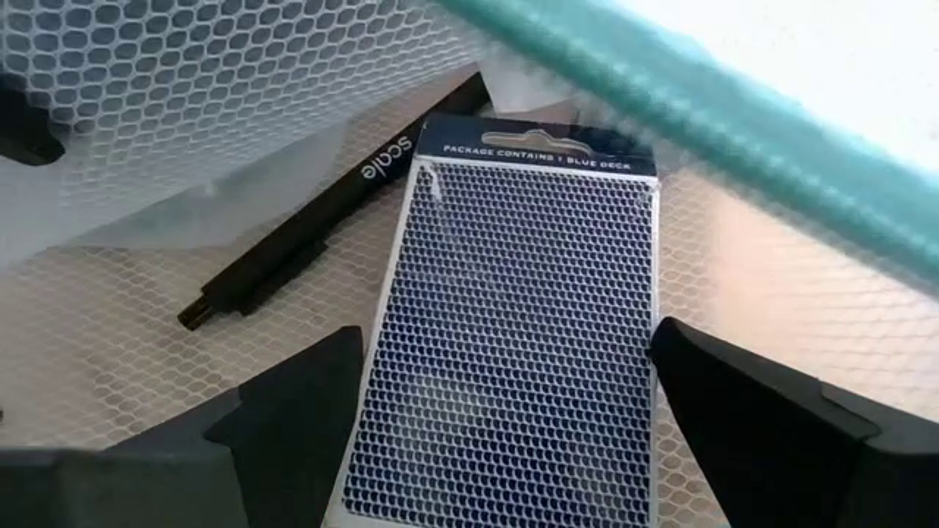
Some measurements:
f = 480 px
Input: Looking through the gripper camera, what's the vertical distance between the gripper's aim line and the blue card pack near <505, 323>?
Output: Up 0.1 in
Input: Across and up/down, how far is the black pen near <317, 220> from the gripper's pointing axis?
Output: Left 2.1 in; up 0.8 in
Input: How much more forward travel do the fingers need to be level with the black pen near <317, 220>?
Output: Approx. 1.4 in
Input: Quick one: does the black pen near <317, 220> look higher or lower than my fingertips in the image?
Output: Higher
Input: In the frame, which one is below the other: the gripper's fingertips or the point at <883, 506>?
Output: The point at <883, 506>
